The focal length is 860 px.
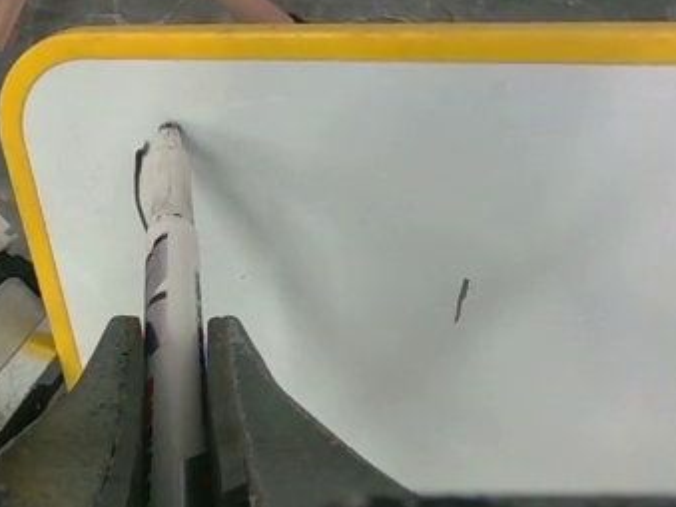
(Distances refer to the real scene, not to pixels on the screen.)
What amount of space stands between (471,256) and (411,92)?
3.7 cm

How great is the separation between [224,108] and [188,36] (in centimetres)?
1.7

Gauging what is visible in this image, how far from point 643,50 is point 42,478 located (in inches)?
4.86

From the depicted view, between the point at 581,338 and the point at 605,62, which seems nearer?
the point at 605,62

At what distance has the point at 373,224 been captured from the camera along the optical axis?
0.186m

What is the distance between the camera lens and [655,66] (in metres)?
0.156

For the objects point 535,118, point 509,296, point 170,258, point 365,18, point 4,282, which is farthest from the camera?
point 365,18

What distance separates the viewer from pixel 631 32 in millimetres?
155

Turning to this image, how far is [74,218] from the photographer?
0.654ft

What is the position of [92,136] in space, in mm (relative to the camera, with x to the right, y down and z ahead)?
(-55, -26, 187)

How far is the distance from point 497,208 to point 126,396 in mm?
97

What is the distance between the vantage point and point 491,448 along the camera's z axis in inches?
8.33

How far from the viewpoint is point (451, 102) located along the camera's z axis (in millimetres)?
168

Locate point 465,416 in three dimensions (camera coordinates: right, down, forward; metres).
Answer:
(0.028, 0.038, 0.208)

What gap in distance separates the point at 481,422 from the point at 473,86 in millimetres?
82

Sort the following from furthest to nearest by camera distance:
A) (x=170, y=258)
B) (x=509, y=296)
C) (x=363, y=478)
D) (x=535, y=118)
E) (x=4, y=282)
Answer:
(x=4, y=282)
(x=509, y=296)
(x=535, y=118)
(x=170, y=258)
(x=363, y=478)

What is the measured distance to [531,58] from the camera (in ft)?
0.527

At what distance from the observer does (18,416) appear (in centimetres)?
21.1

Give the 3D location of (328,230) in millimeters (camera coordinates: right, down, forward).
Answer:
(-3, -5, 189)

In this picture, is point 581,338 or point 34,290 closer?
point 581,338

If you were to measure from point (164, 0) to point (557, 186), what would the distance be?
31.0cm

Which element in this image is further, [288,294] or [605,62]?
[288,294]

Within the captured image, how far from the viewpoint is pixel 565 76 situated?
0.527 feet
